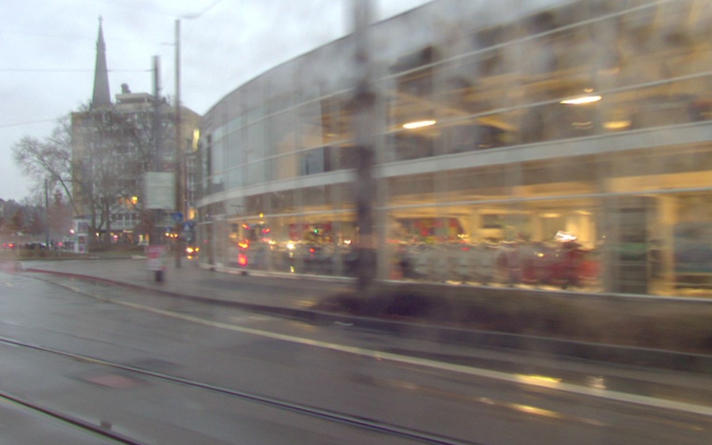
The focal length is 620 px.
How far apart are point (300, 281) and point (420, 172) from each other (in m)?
4.55

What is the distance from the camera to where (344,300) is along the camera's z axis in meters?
11.3

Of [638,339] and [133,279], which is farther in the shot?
[133,279]

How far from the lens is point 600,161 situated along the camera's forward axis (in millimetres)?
13628

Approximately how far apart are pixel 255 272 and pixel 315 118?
701cm

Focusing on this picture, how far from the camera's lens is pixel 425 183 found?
17.4 metres

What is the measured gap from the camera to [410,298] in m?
10.2

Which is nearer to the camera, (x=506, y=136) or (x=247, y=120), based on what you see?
(x=506, y=136)

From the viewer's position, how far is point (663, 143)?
12.5 meters

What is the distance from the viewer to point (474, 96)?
2246cm

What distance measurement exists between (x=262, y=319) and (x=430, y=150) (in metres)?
7.04

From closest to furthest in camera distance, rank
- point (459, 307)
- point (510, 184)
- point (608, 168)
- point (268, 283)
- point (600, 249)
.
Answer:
1. point (459, 307)
2. point (608, 168)
3. point (600, 249)
4. point (510, 184)
5. point (268, 283)

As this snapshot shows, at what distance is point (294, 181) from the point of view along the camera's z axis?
796 inches

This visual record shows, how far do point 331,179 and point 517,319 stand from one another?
10.6 metres

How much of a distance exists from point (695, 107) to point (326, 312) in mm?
8104

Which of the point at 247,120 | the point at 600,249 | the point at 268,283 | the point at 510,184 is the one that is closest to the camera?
the point at 600,249

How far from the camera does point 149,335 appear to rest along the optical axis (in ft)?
69.2

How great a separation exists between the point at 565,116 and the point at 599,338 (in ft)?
23.9

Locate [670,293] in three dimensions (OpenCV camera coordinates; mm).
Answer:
(5797, 1280, 11784)

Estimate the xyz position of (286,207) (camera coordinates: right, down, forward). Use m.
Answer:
(-2.79, -0.61, 24.45)

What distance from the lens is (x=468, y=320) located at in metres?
9.24

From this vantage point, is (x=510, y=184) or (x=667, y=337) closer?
(x=667, y=337)

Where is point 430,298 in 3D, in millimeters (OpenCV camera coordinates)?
(1175, 1166, 9867)
